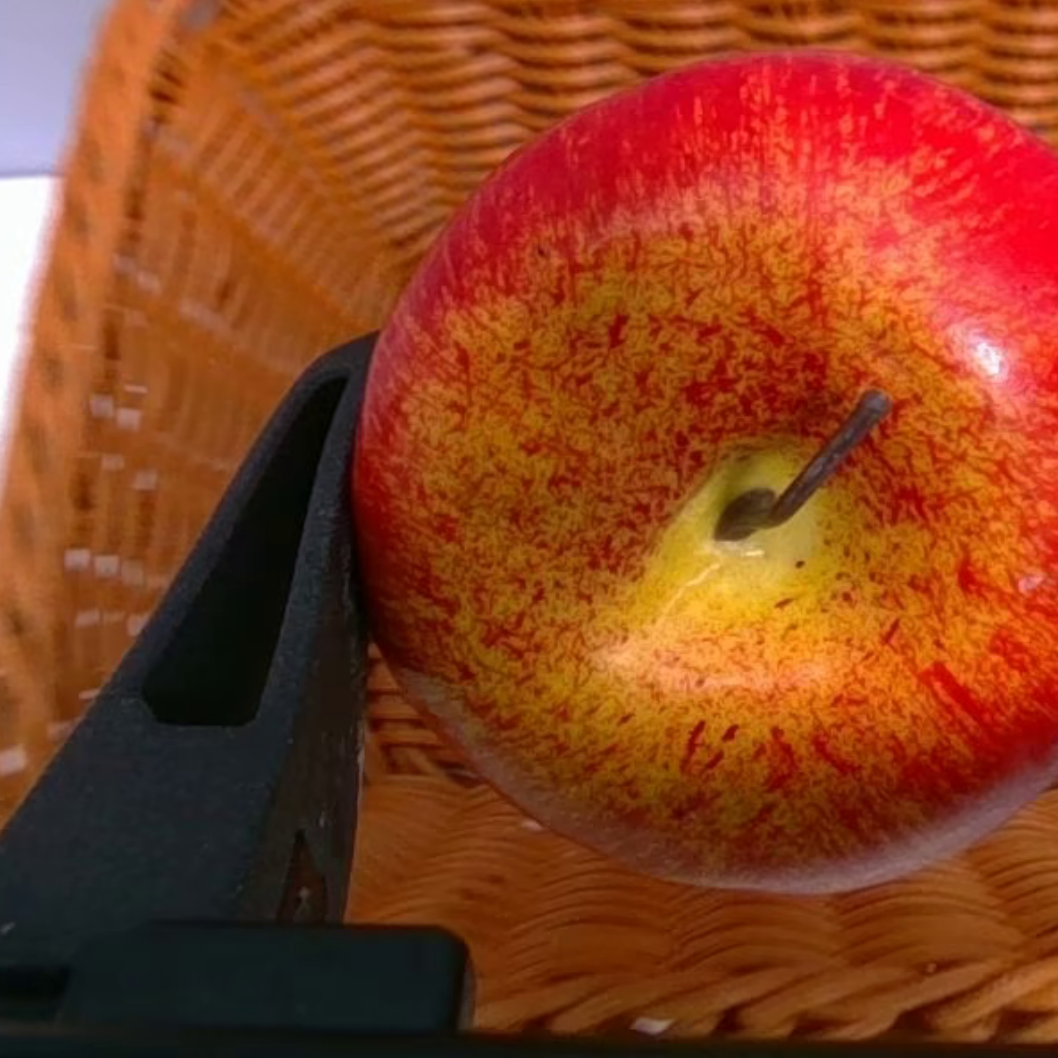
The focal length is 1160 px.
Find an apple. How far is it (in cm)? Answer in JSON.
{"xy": [783, 277], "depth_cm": 8.5}
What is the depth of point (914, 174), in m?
0.087
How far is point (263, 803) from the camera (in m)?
0.071
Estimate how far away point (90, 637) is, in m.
0.180
